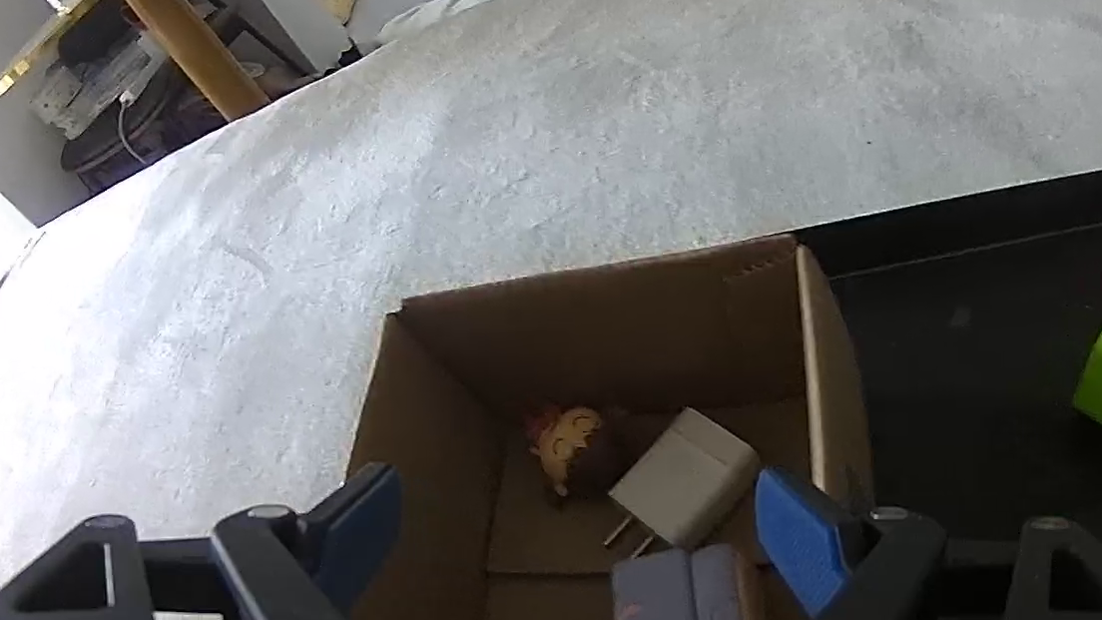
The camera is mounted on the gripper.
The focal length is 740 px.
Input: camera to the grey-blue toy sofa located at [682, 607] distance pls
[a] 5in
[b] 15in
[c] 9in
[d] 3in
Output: c
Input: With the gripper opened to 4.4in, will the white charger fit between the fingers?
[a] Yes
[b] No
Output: a
